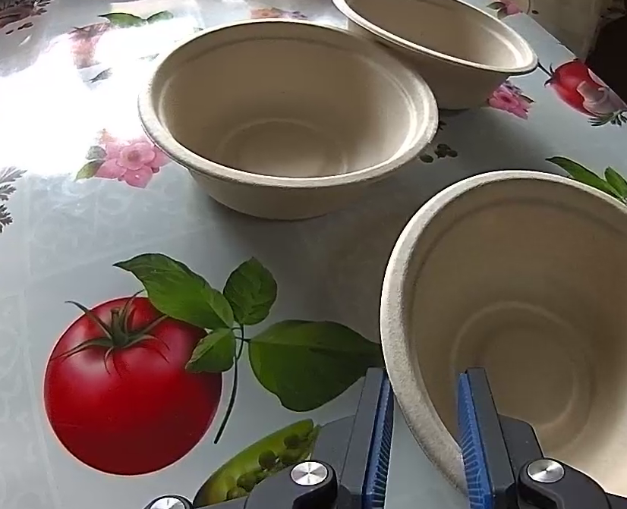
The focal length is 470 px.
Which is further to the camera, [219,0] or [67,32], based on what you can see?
[219,0]

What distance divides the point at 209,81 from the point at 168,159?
43mm

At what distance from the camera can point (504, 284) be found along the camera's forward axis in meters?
0.168

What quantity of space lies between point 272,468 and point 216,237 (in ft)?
0.320

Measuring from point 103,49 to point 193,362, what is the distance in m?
0.243

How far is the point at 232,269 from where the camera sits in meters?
0.188

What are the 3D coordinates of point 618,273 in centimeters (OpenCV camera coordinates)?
(11.9, 0.7, 15.5)

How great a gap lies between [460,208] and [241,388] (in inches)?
3.84

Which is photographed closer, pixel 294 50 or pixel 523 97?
pixel 294 50

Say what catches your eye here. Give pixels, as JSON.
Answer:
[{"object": "table", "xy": [7, 209]}]

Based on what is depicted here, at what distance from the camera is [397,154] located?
17.9 centimetres

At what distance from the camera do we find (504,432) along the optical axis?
8.6 cm

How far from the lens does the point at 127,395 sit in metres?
0.150

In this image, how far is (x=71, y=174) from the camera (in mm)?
209

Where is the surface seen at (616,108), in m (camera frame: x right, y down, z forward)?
(0.243, -0.126, 0.311)

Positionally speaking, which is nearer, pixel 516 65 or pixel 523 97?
pixel 516 65

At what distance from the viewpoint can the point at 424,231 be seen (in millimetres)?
141

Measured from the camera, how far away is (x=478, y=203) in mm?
154
